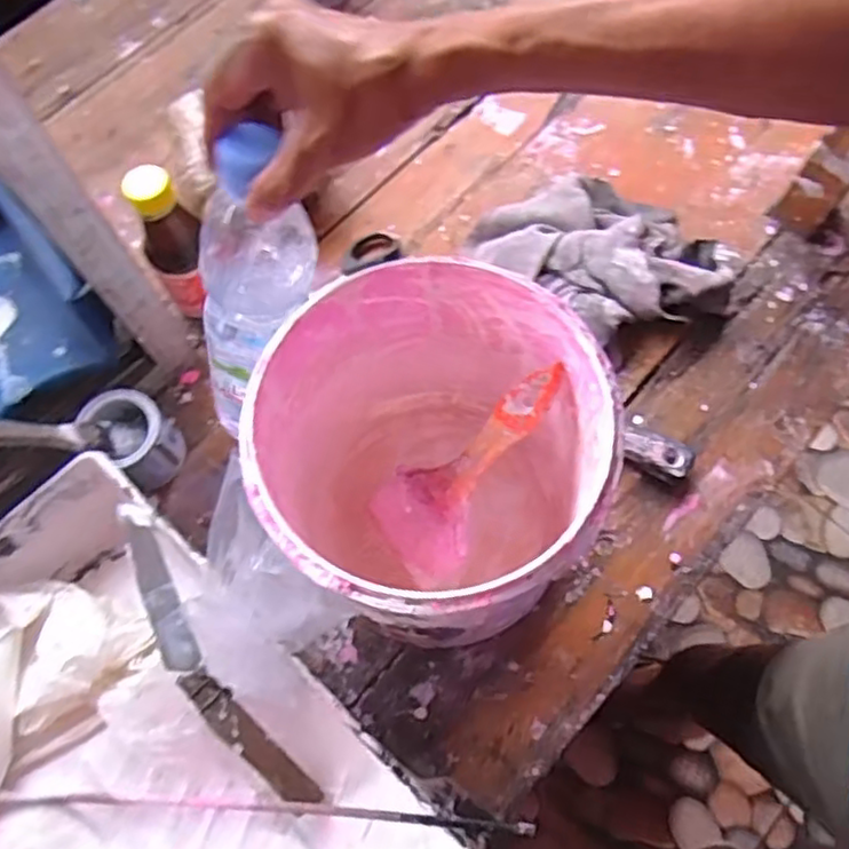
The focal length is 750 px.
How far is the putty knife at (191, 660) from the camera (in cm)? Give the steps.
Edges: (119, 506), (299, 803)
True size across the line of sight ≈ 20.3 cm
Size in the image = √((299 - 119)² + (803 - 506)²) = 347 px
Depth = focal length · true size / size in the image = 750 · 20.3 / 347 = 43.9 cm
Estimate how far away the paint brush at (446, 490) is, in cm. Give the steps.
Edges: (541, 369), (421, 582)
True size across the line of sight ≈ 14.8 cm
Size in the image = √((541 - 421)² + (582 - 369)²) = 244 px
Depth = focal length · true size / size in the image = 750 · 14.8 / 244 = 45.5 cm
